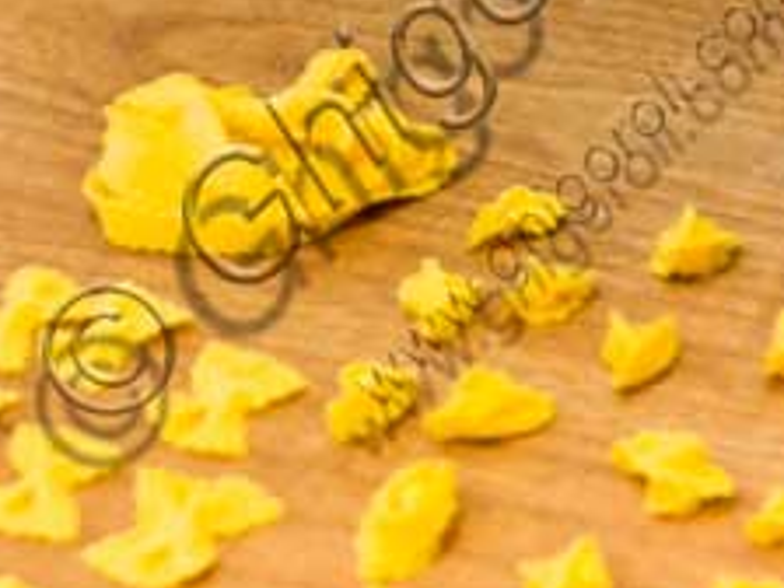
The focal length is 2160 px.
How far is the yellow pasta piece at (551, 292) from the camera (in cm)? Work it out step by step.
Edges: (506, 292), (596, 292)
Actual size ≈ 3.1 cm
Apparent size = 596 - 506 = 90 px
Distance = focal length * actual size / apparent size = 2160 * 3.1 / 90 = 74.4 cm
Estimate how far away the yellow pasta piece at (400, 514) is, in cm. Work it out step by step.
Edges: (437, 459), (378, 584)
Actual size ≈ 4.1 cm
Apparent size = sqrt((437 - 378)^2 + (584 - 459)^2) = 138 px
Distance = focal length * actual size / apparent size = 2160 * 4.1 / 138 = 64.2 cm
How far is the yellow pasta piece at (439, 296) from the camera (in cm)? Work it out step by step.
Edges: (402, 281), (472, 323)
Actual size ≈ 2.8 cm
Apparent size = sqrt((472 - 402)^2 + (323 - 281)^2) = 82 px
Distance = focal length * actual size / apparent size = 2160 * 2.8 / 82 = 73.8 cm
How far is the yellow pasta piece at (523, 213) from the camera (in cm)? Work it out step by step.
Edges: (469, 227), (567, 212)
Actual size ≈ 3.5 cm
Apparent size = sqrt((567 - 469)^2 + (227 - 212)^2) = 99 px
Distance = focal length * actual size / apparent size = 2160 * 3.5 / 99 = 76.4 cm
